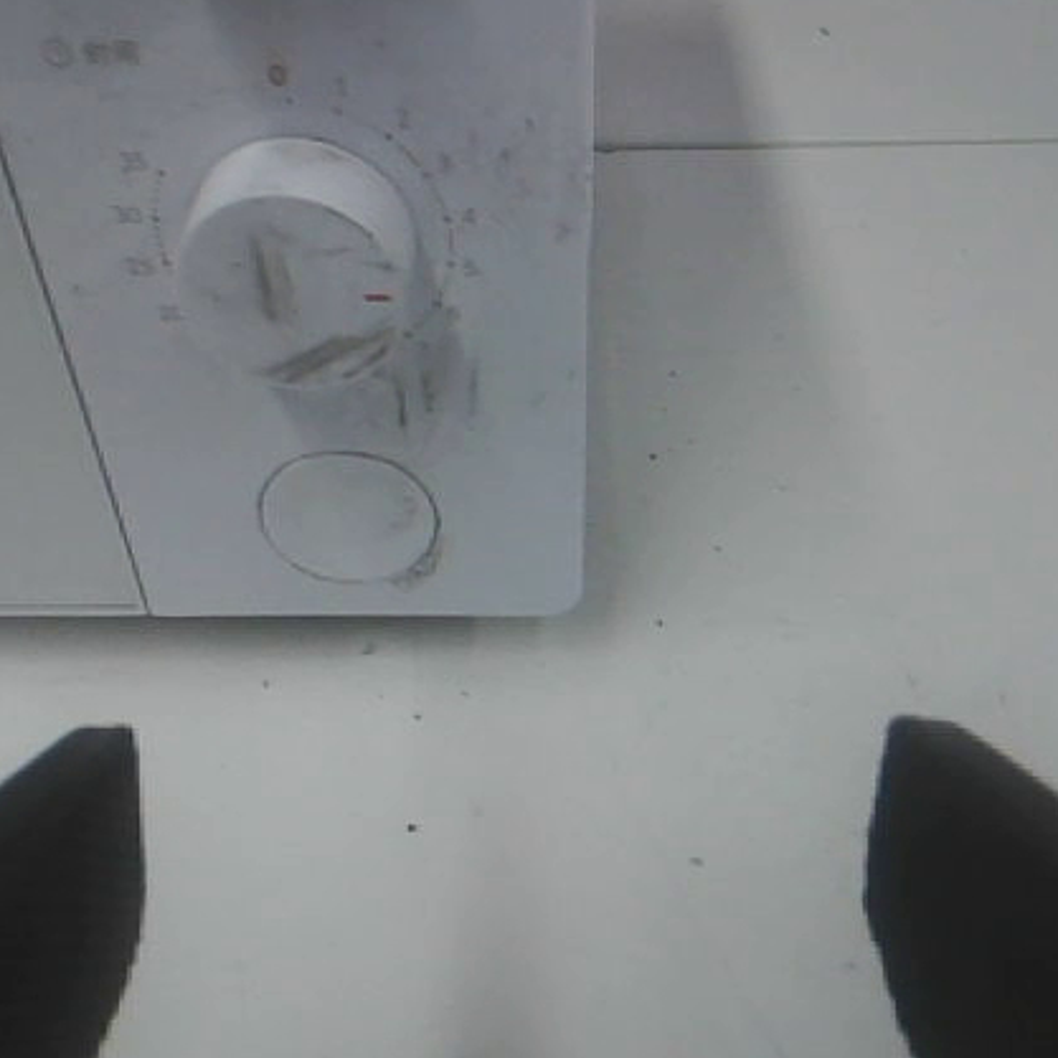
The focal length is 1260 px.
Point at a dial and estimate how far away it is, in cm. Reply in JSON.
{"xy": [298, 254], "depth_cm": 19.5}
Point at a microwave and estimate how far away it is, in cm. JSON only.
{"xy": [140, 260], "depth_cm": 21.6}
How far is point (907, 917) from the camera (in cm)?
11.2
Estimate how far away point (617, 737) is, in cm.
27.0
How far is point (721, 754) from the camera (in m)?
0.266
